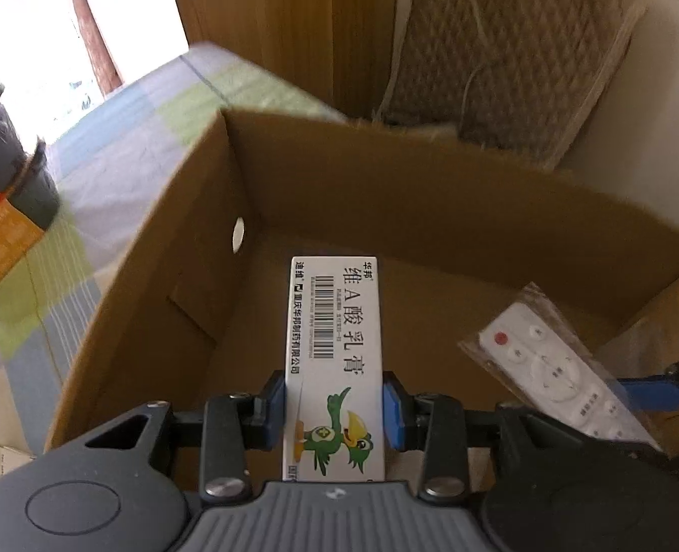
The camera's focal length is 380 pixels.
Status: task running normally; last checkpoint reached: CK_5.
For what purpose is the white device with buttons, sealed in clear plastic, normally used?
It is normally used to operate an electronic device from a distance.
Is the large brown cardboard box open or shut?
Open
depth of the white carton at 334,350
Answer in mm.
141
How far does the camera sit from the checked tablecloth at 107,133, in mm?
391
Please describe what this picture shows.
A black gripper holds a white carton with Chinese text and a green cartoon bird over a cardboard box, in which a plastic-wrapped white remote control is also visible.
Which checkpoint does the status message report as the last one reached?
The last checkpoint reached is CK_5.
